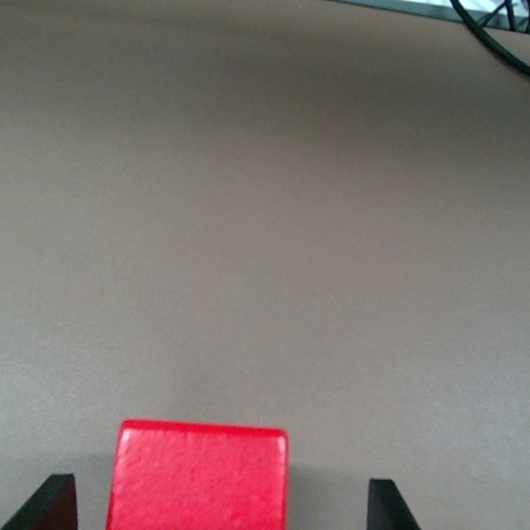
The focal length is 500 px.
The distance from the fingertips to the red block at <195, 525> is 2.5 cm.
